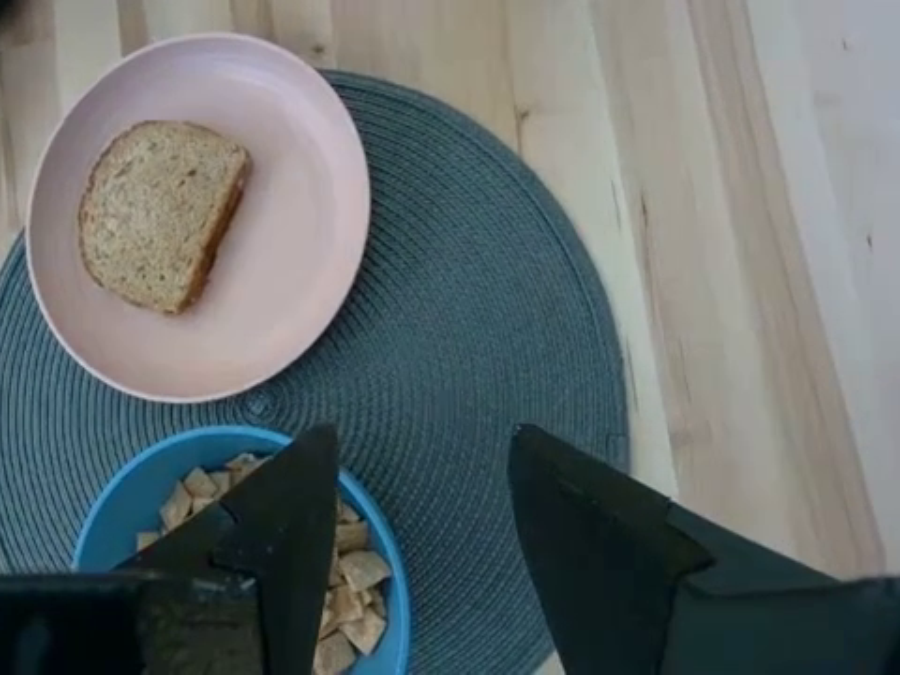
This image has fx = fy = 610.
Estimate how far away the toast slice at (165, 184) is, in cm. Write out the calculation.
True span ≈ 9.9 cm
Edges: (121, 294), (190, 124)
Span in the image = sqrt((190 - 121)^2 + (294 - 124)^2) = 183 px
Distance = focal length * true span / span in the image = 610 * 9.9 / 183 = 33.0 cm
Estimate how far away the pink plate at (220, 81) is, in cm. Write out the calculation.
True span ≈ 19.4 cm
Edges: (115, 384), (282, 49)
Span in the image = sqrt((282 - 115)^2 + (384 - 49)^2) = 374 px
Distance = focal length * true span / span in the image = 610 * 19.4 / 374 = 31.6 cm
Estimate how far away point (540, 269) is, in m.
0.301
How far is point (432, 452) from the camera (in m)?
0.305
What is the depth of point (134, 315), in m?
0.335
